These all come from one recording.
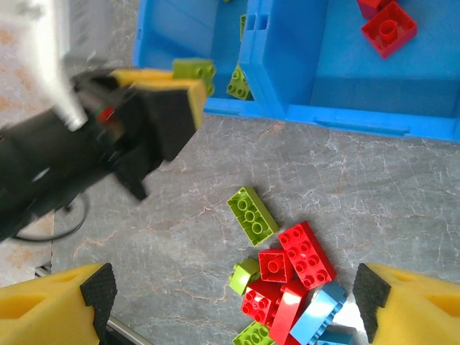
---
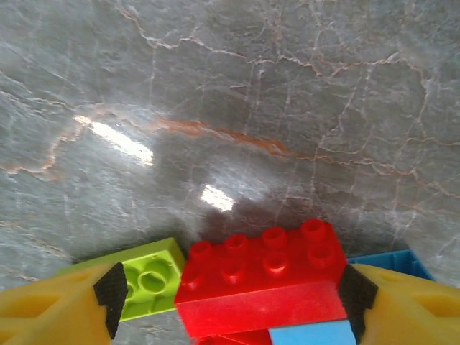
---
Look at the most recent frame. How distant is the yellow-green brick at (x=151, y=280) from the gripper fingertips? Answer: 5.3 centimetres.
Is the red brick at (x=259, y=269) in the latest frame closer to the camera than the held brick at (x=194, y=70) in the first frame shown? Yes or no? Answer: Yes.
